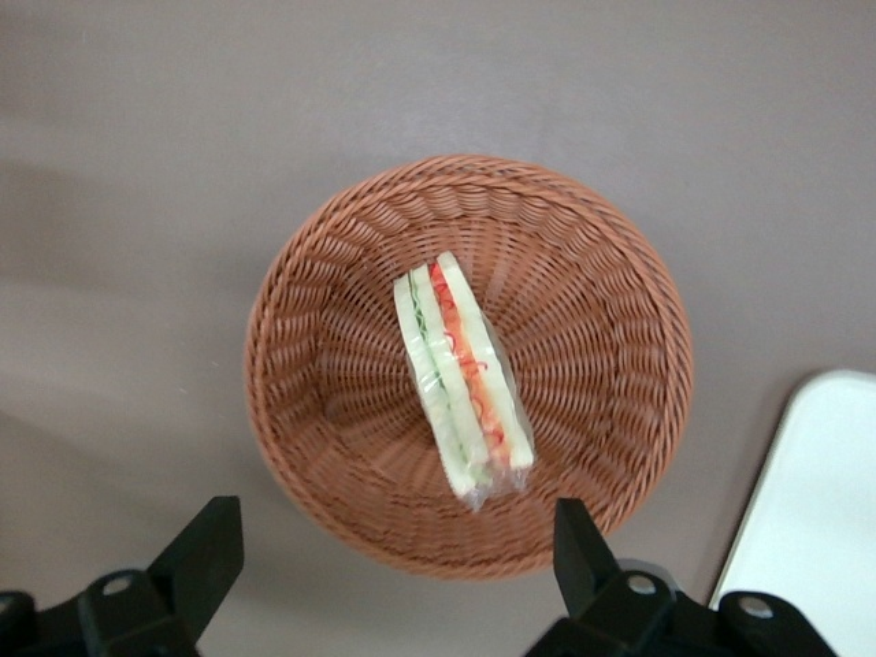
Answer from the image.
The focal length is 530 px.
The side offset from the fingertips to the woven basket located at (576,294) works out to 0.11 m to the right.
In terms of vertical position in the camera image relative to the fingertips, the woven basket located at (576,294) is further up.
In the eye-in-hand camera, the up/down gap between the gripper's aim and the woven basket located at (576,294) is 0.05 m up.
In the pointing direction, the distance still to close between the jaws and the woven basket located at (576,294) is 0.22 m.
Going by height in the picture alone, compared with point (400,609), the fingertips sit higher.
